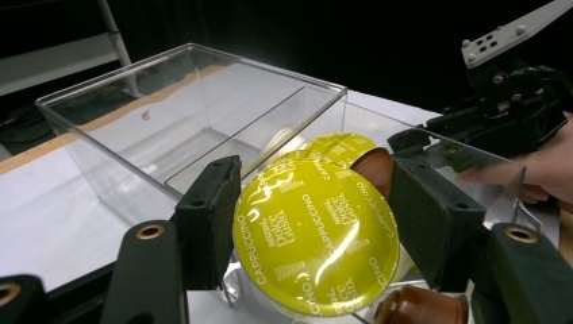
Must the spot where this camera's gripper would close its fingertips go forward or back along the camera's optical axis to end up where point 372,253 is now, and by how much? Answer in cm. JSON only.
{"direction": "back", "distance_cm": 2.6}

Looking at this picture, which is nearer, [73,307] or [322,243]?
[73,307]

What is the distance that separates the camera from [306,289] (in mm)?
82

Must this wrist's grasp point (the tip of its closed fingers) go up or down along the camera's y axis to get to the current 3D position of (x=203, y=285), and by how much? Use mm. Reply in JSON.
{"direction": "down", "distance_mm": 25}

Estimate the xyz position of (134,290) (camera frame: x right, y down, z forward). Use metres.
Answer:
(-0.027, 0.023, 0.051)

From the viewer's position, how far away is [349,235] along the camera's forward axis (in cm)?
8.9

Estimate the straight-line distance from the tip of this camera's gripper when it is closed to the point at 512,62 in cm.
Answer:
26.6

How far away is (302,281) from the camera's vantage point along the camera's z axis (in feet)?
0.27

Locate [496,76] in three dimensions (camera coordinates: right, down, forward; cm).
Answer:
(19.1, -7.8, 26.5)

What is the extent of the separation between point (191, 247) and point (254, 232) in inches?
0.86

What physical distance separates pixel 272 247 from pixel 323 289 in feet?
0.06

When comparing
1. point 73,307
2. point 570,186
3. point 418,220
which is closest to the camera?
point 73,307

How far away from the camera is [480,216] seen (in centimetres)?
7.0

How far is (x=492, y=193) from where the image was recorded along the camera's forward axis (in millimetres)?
266

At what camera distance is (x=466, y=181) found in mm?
279

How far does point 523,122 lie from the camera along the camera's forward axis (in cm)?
26.4

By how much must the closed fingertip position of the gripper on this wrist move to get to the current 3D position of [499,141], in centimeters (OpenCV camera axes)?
(19.3, -2.8, 16.4)

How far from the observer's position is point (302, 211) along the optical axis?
0.304 feet

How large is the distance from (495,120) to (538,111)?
32mm

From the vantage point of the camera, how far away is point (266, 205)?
9.4 cm

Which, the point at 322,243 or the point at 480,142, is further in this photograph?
the point at 480,142

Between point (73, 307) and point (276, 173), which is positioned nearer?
point (73, 307)

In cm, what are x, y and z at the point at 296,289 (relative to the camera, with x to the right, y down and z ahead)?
(0.3, 3.6, 8.2)

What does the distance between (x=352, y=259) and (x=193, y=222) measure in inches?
1.81

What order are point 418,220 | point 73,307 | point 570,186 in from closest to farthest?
1. point 73,307
2. point 418,220
3. point 570,186
